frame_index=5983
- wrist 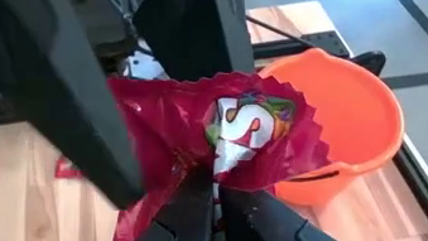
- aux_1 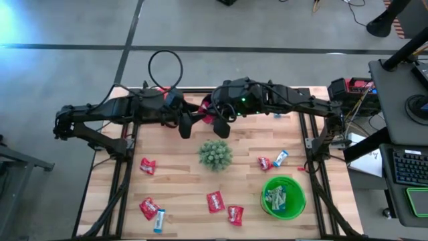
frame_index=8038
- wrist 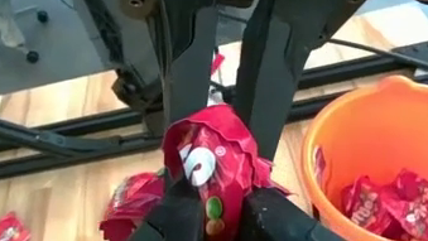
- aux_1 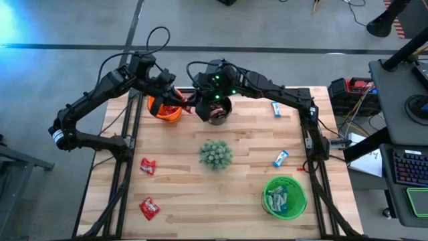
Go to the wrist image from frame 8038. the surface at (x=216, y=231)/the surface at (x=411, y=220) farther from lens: surface at (x=411, y=220)
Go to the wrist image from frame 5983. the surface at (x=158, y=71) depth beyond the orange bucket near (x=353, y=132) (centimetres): 11.7
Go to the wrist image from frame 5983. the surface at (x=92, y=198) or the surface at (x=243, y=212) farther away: surface at (x=92, y=198)
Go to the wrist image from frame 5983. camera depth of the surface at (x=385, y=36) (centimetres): 206.9
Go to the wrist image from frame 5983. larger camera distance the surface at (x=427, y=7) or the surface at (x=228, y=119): surface at (x=427, y=7)
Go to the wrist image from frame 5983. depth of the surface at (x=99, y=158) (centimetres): 8.7
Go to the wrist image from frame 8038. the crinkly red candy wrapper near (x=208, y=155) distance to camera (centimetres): 9.7
